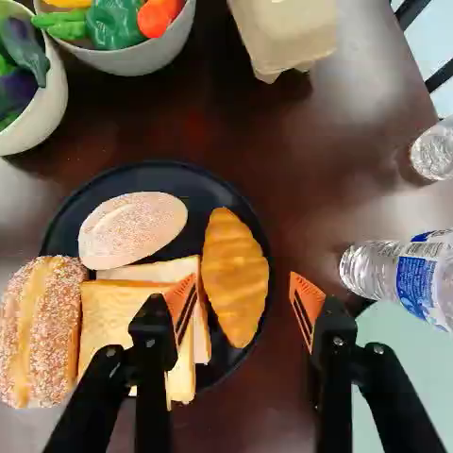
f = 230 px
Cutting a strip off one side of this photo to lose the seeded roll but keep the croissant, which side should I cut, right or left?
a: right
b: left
b: left
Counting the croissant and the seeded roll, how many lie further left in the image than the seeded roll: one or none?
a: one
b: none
b: none
